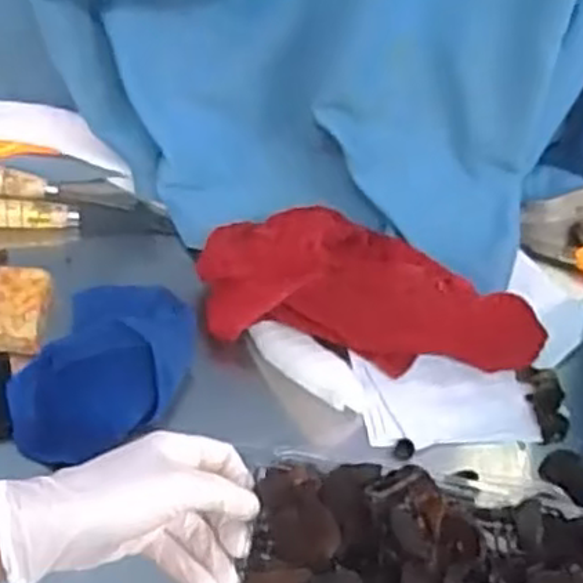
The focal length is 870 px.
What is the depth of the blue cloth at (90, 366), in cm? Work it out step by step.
Endpoints: (171, 291), (34, 462)
Physical size ≈ 17.4 cm
Size in pixels = sqrt((171 - 34)^2 + (462 - 291)^2) = 219 px
Distance from the camera = focal length * physical size / size in pixels = 870 * 17.4 / 219 = 69.1 cm
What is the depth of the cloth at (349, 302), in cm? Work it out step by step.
Endpoints: (195, 263), (546, 334)
Physical size ≈ 29.5 cm
Size in pixels = sqrt((546 - 195)^2 + (334 - 263)^2) = 358 px
Distance from the camera = focal length * physical size / size in pixels = 870 * 29.5 / 358 = 71.7 cm
